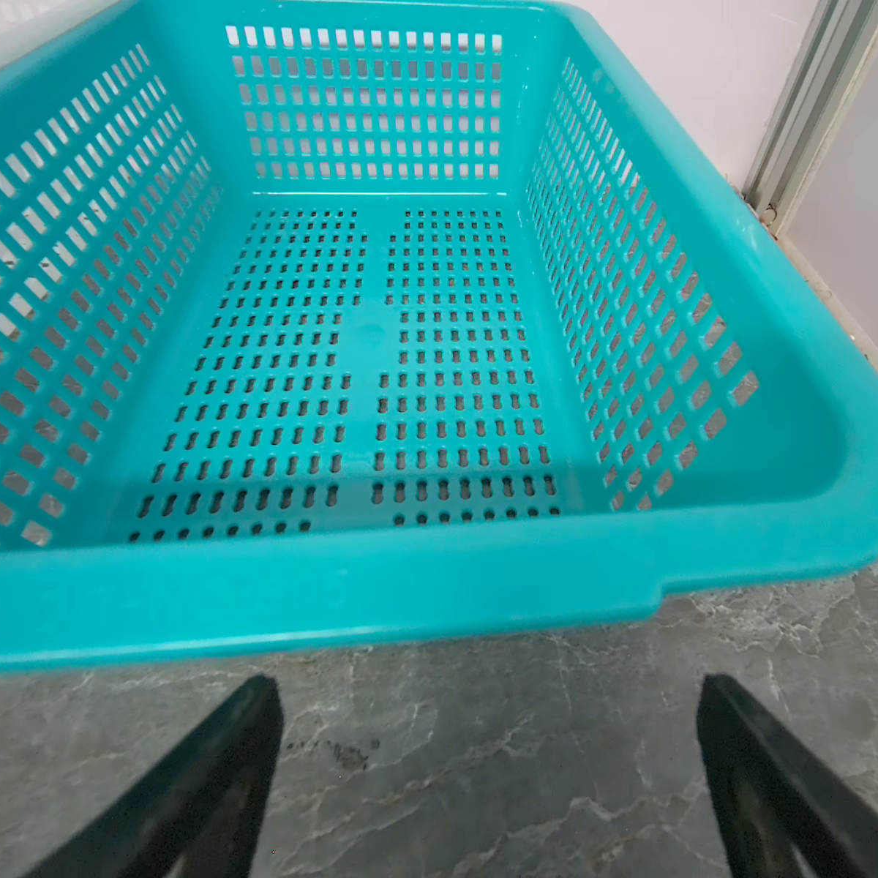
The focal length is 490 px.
1. From the camera's perspective on the wrist, up or down to point at the teal basket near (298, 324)?
Direction: up.
2. Along the tool's pointing axis, how far past the tip is the teal basket?
0.199 m forward.
3. Please report the left/right offset of the teal basket from the gripper.
Should be 0.100 m left.
